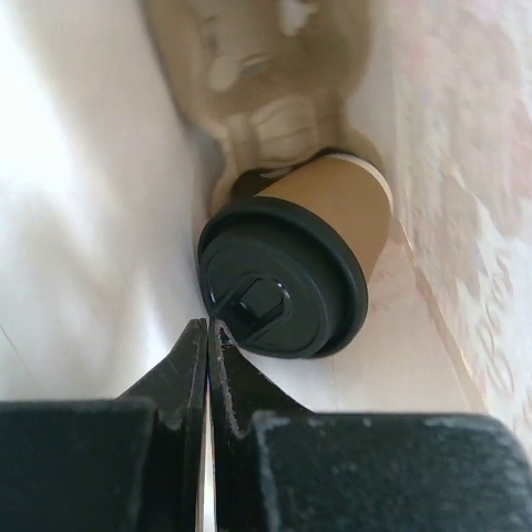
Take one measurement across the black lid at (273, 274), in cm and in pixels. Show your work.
Actual span ≈ 10.7 cm
Edges: (217, 215), (343, 346)
Apparent span = √((343 − 217)² + (346 − 215)²) = 182 px
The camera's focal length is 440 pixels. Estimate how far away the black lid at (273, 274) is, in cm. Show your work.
Depth = focal length × actual span ÷ apparent span = 440 × 10.7 ÷ 182 = 25.9 cm
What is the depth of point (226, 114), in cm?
28.6
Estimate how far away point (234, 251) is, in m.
0.252
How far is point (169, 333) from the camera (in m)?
0.320
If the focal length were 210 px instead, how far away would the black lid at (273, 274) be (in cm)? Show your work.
Depth = focal length × actual span ÷ apparent span = 210 × 10.7 ÷ 182 = 12.3 cm
